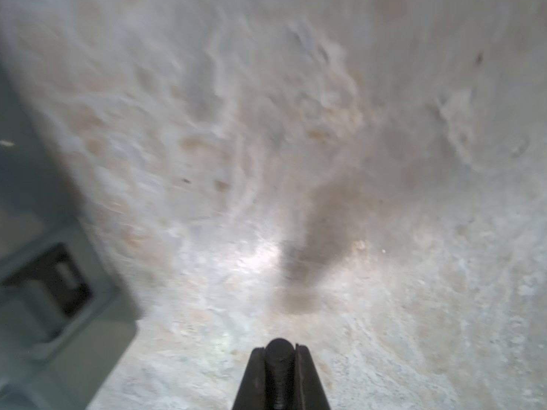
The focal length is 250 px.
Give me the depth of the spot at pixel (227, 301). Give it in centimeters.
12.2 centimeters
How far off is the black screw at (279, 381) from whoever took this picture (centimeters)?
7.7 centimeters
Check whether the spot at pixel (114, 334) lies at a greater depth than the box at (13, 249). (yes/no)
yes
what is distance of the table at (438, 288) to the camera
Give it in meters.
0.095 meters
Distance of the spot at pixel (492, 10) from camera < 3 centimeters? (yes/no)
no
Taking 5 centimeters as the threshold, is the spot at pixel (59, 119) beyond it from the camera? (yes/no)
yes
